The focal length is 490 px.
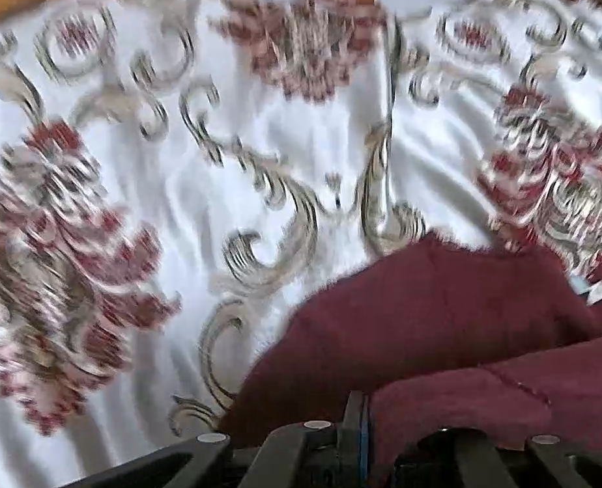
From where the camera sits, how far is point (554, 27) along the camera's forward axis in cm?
36.9

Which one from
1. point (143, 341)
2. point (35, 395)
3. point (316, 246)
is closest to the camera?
point (35, 395)

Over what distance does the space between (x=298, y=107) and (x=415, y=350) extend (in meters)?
0.21

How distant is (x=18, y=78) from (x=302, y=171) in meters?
0.22

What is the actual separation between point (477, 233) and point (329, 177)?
0.10 metres

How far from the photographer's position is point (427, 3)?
1.516ft

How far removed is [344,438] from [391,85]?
0.31m

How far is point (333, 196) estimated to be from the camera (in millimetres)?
317

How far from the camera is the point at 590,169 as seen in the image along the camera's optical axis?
0.29m

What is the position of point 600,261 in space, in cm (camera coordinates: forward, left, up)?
(27.6, -19.6, -0.9)

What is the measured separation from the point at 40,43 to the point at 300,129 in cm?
21.7

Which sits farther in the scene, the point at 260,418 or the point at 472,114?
the point at 472,114

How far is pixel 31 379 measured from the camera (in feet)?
0.72

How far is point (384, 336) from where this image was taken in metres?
0.25

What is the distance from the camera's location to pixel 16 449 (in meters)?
0.20

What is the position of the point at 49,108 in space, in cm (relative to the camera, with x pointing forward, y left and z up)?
(30.0, 17.9, 9.7)

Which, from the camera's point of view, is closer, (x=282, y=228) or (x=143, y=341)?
(x=143, y=341)

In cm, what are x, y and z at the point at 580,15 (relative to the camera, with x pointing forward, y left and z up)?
(36.6, -25.1, 22.5)

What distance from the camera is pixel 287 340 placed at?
10.08 inches

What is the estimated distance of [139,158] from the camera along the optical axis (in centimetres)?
31.7

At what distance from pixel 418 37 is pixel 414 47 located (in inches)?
0.61

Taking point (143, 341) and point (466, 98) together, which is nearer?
point (143, 341)

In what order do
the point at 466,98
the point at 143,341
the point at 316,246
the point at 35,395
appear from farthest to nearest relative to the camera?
1. the point at 466,98
2. the point at 316,246
3. the point at 143,341
4. the point at 35,395
